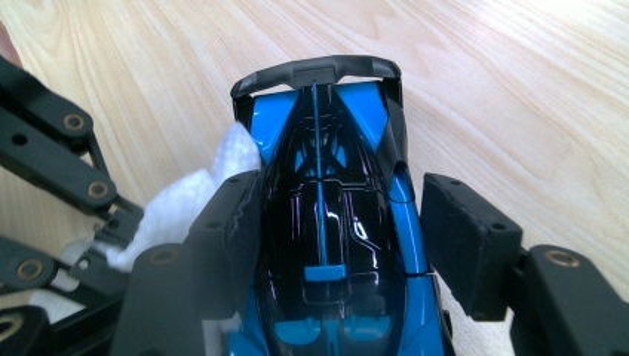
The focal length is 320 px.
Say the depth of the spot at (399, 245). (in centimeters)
8.4 centimeters
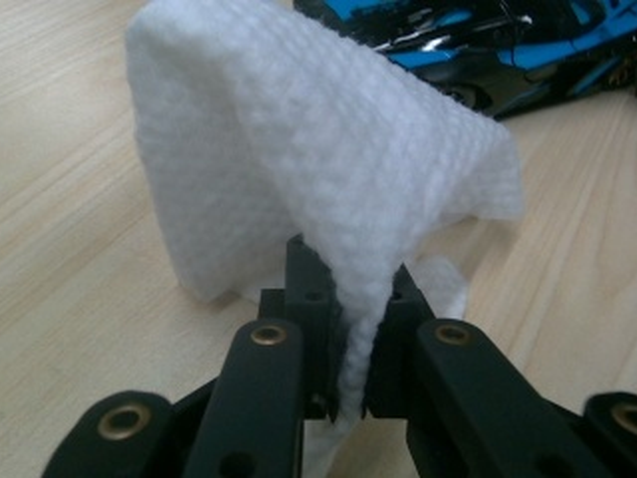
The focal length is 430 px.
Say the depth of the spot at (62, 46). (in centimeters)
16.4 centimeters
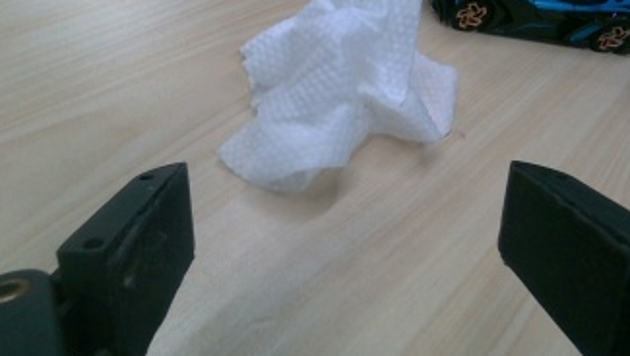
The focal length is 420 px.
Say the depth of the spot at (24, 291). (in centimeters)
6.0 centimeters
